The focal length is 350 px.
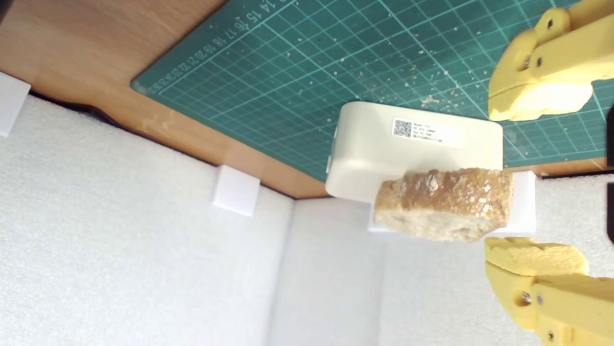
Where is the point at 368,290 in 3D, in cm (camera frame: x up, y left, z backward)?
(-15.8, -10.4, -51.7)

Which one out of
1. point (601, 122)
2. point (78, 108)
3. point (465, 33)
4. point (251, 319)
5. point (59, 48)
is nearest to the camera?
point (465, 33)

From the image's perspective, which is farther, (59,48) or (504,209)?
(59,48)

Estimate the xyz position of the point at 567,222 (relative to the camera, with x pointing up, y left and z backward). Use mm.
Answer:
(-44, -282, -371)

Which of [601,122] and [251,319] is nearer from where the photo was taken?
[601,122]

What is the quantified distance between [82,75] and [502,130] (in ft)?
1.38

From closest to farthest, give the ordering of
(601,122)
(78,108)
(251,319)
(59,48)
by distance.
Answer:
(601,122)
(59,48)
(78,108)
(251,319)

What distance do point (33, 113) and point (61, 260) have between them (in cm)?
18.0

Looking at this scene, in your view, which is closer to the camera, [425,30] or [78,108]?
[425,30]

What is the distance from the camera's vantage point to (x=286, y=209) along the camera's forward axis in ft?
2.23

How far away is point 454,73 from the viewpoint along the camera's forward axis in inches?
10.23

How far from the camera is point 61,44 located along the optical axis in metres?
0.33

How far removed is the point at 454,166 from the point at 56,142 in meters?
0.45

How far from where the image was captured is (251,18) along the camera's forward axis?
248mm

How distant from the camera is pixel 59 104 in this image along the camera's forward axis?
1.484 feet

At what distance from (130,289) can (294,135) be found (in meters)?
0.30

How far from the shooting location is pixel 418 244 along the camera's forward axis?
48.4 centimetres

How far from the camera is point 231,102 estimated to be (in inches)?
14.38

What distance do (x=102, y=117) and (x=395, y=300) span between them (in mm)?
457

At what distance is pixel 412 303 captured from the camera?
1.520 ft

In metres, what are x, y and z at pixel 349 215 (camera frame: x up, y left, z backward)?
(-0.057, -0.088, -0.588)

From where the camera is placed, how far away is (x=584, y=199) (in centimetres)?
36.3

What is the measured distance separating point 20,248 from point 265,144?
30.8 cm
